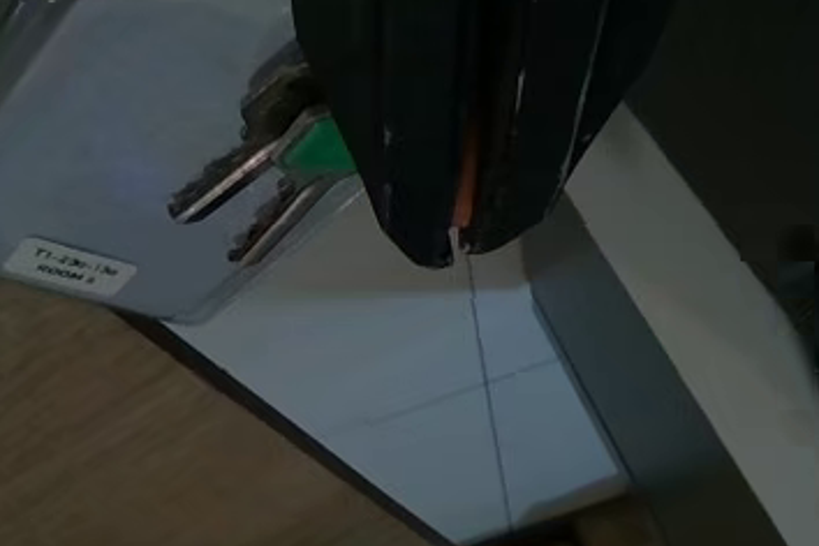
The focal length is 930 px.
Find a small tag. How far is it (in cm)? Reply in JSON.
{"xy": [54, 264], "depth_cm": 16.7}
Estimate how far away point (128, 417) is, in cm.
21.5
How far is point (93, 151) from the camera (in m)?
0.149
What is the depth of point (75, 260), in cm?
16.8
